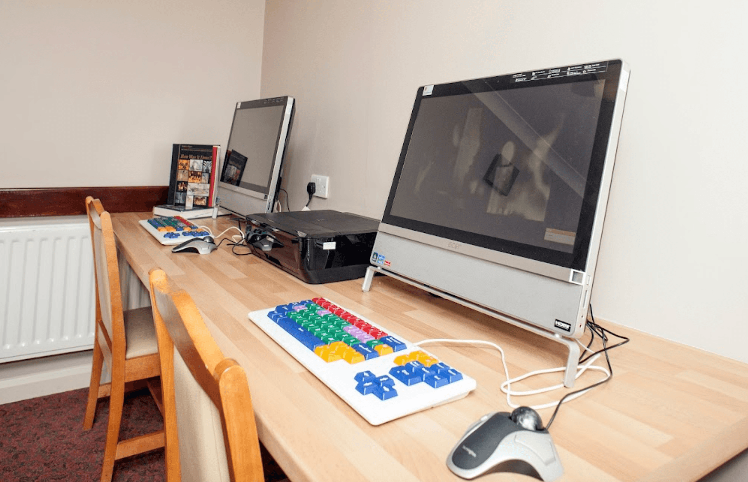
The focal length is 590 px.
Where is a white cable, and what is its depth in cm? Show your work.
Pixel: (526, 375)
Opposite edges: (415, 344), (609, 377)
Size in the image = √((609 - 415)² + (377 - 344)²) = 197 px
Actual size ≈ 29.3 cm
Depth = focal length × actual size / size in the image = 590 × 29.3 / 197 = 87.8 cm
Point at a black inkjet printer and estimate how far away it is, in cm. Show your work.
Pixel: (313, 242)
Opposite edges: (246, 235), (370, 250)
Size in the image = √((370 - 246)² + (250 - 235)²) = 125 px
Actual size ≈ 29.5 cm
Depth = focal length × actual size / size in the image = 590 × 29.5 / 125 = 139.2 cm
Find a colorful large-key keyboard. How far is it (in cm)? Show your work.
Pixel: (363, 361)
Opposite edges: (253, 311), (457, 399)
Size in the image = √((457 - 253)² + (399 - 311)²) = 222 px
Actual size ≈ 33.3 cm
Depth = focal length × actual size / size in the image = 590 × 33.3 / 222 = 88.5 cm
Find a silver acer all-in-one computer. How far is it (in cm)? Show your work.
Pixel: (507, 195)
Opposite edges: (462, 302), (561, 66)
Size in the image = √((561 - 462)² + (302 - 66)²) = 256 px
Actual size ≈ 44.3 cm
Depth = focal length × actual size / size in the image = 590 × 44.3 / 256 = 102.1 cm
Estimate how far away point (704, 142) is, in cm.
101.6
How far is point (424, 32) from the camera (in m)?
1.558
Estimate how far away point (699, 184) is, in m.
1.024
